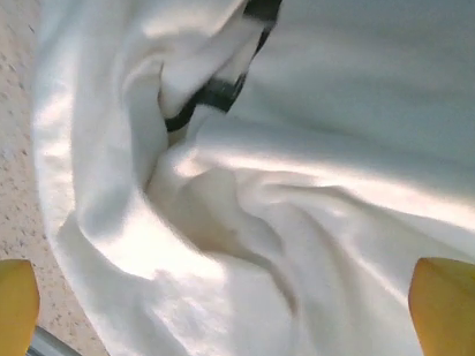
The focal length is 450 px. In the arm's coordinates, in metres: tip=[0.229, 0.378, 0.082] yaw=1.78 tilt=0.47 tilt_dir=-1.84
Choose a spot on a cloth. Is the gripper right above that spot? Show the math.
Cloth: pixel (400, 128)
Where the gripper would land: (305, 170)
Gap right in the picture ~ 0.029 m
Gap up in the picture ~ 0.016 m
Picture right, in the arm's axes = (cos(yaw), sin(yaw)) = (cos(1.78), sin(1.78)) = (-0.208, 0.978)
Picture up, in the arm's axes = (-sin(yaw), cos(yaw)) = (-0.978, -0.208)
Move = gap right * picture right + gap up * picture up = 0.029 * (-0.208, 0.978) + 0.016 * (-0.978, -0.208) = (-0.022, 0.025) m
Target = tip + move = (0.229, 0.378) + (-0.022, 0.025) = (0.207, 0.403) m
Distance to move = sqrt((-0.022)**2 + 0.025**2) = 0.033 m
Lined up (within 0.02 m)? 0.033 >= 0.02, so no
